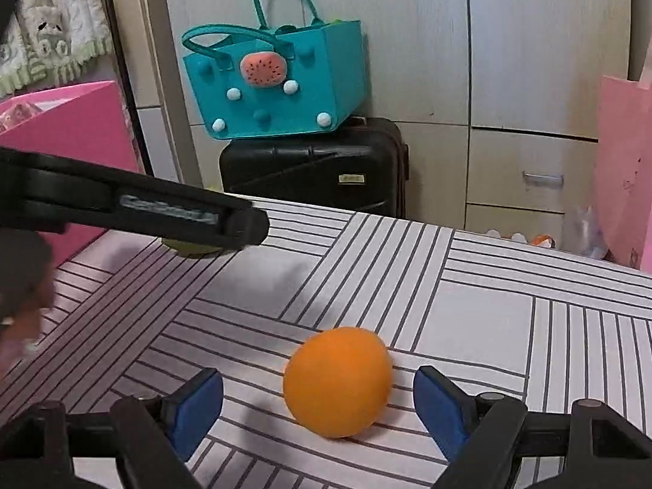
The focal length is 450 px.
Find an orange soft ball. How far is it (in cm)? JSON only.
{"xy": [338, 375], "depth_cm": 15.7}
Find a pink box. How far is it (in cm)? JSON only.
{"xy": [80, 122], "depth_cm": 28.2}
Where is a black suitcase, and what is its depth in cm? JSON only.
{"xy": [351, 168], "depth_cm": 80.2}
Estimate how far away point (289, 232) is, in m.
0.30
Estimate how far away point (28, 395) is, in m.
0.20
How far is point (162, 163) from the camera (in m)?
1.36
